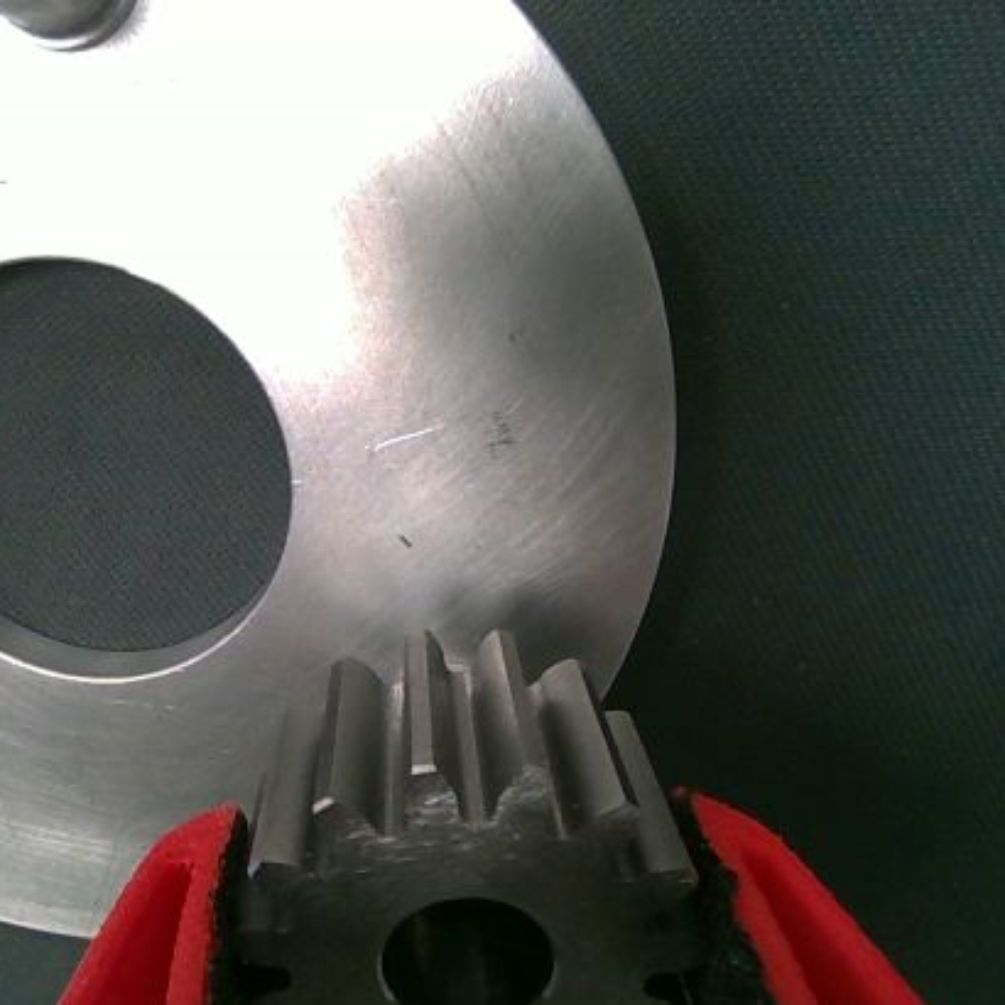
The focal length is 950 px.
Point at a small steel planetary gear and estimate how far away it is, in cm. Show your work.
Pixel: (471, 871)
Edge pixels: (251, 877), (694, 877)
Span in pixels = 694 - 251 = 443 px
True span: about 3.6 cm
Depth = focal length * true span / span in pixels = 950 * 3.6 / 443 = 7.7 cm
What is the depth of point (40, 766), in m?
0.119
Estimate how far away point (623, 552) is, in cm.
10.4
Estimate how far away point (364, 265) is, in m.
0.093
